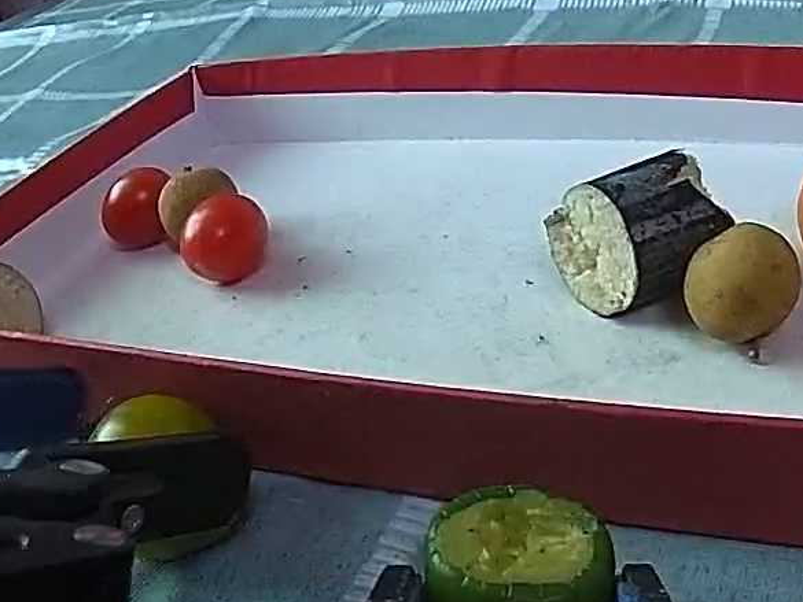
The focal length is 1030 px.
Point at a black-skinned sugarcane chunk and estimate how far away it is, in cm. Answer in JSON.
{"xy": [622, 233], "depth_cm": 24.9}
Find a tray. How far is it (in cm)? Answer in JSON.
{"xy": [408, 344], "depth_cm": 26.6}
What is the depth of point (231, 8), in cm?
58.9
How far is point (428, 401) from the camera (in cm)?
18.9
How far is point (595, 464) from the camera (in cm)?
18.8
